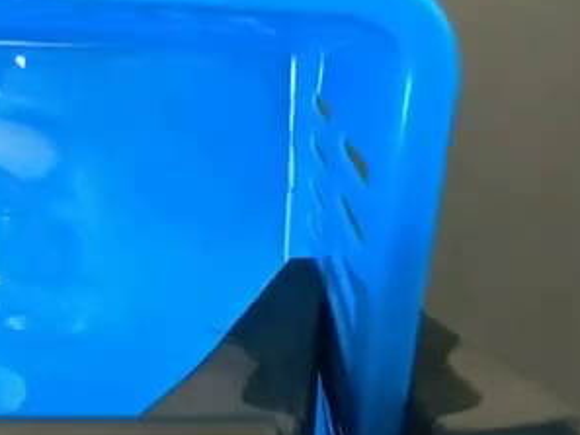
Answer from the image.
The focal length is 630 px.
Depth ordering question: the point at (545, 381) in front of the blue basket at (356, 330) relative to the camera? Reply YES or NO.
Answer:
NO
What's the depth of the point at (565, 34) in this frame? Report lengths in meters.
Answer:
0.160
distance from camera to the point at (182, 41)? Report lengths in meters.
Answer:
0.139
Under 0.077 meters from the camera, the point at (487, 67)? Reply YES or NO.
Answer:
NO
Estimate the true distance between the point at (497, 242) and the point at (157, 266). Report lengths in meters.
Answer:
0.087
Along the viewing direction, how far away is the point at (497, 242)? Report lengths in meters.
Answer:
0.167
how about the point at (157, 266), is it farther than 0.1 meters from the camera
Reply YES or NO.
Answer:
YES
